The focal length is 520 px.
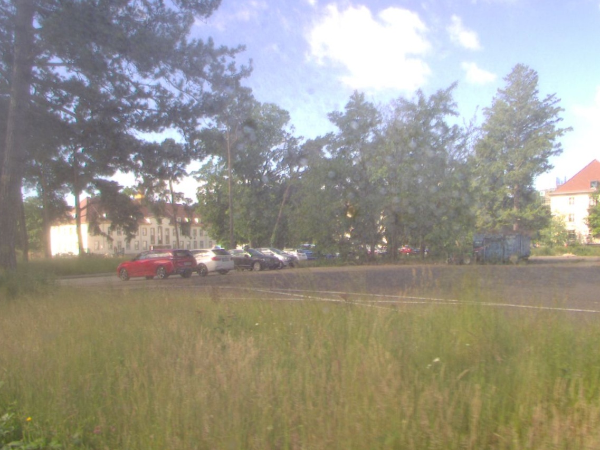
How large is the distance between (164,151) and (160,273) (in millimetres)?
7711

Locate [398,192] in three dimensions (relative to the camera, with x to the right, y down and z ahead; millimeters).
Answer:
(5742, -1829, 30306)

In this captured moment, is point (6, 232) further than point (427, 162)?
No

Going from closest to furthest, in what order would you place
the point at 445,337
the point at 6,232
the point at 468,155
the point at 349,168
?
the point at 445,337
the point at 6,232
the point at 468,155
the point at 349,168

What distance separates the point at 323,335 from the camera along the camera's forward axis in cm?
536

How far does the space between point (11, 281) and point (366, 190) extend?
2329 centimetres

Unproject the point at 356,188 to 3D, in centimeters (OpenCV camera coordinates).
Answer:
(374, -228, 3410)

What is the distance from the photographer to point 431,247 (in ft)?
101

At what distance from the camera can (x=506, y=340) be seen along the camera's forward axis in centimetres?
487

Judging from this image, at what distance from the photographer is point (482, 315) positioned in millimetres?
4708

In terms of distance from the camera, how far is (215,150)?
67.1 feet

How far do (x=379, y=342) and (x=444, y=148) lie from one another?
25.8 metres

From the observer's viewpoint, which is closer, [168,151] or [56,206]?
[168,151]

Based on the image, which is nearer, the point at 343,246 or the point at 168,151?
the point at 168,151

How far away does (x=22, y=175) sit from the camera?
1551cm

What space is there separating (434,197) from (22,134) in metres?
19.8

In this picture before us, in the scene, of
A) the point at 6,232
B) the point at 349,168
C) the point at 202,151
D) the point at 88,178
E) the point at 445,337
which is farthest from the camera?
the point at 88,178

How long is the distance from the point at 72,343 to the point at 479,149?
93.6ft

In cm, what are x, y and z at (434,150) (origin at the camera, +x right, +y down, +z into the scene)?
(777, -410, 3001)

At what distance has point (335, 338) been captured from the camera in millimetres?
5232

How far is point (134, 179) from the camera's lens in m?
21.3

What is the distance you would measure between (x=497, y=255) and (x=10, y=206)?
82.0 feet

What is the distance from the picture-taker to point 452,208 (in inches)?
1278
